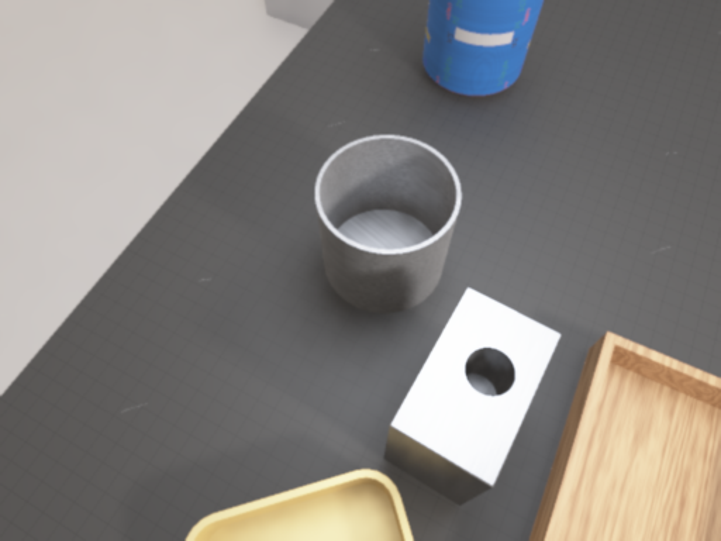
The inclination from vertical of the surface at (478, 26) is 0 deg.
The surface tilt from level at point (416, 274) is 90 deg.
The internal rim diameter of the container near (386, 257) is 2.4 inches.
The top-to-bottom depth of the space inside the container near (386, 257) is 2.3 inches.
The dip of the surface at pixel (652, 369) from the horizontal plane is 89 deg.
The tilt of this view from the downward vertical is 28 deg.
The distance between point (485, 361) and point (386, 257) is 2.3 inches.
